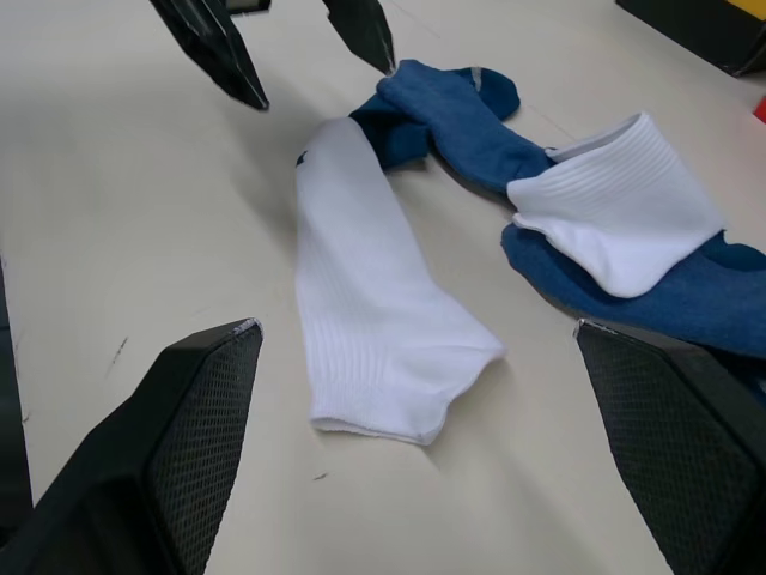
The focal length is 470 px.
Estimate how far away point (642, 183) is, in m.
0.26
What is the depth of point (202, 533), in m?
0.07
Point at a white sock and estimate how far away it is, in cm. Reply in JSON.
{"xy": [618, 206], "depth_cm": 26.7}
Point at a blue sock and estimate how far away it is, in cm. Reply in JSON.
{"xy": [709, 302], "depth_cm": 23.9}
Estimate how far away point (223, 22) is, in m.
0.19
